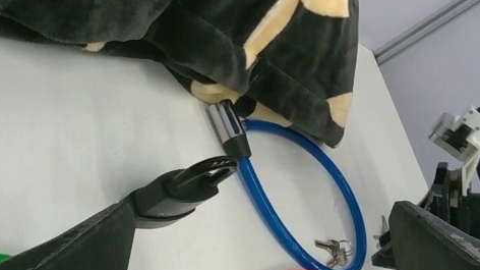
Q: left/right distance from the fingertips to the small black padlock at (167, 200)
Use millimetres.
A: 64 millimetres to the left, approximately.
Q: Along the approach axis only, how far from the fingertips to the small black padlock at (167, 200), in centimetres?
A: Roughly 8.3 centimetres.
